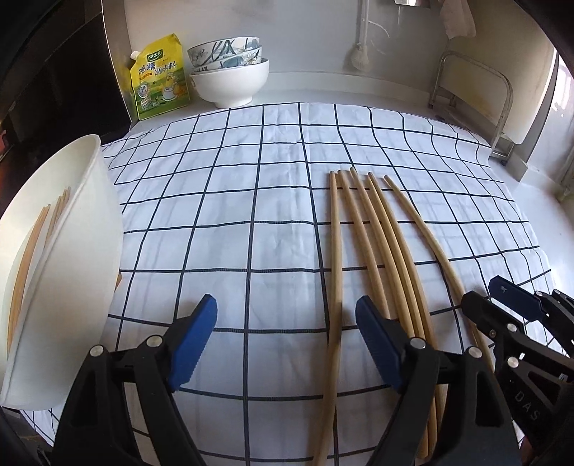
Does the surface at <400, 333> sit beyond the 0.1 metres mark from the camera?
no

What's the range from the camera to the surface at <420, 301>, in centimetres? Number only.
11.8

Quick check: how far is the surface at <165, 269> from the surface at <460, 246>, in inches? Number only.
9.3

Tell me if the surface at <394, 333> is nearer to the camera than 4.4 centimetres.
no

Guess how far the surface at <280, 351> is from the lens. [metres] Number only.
0.109

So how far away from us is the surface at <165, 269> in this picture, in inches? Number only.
5.5

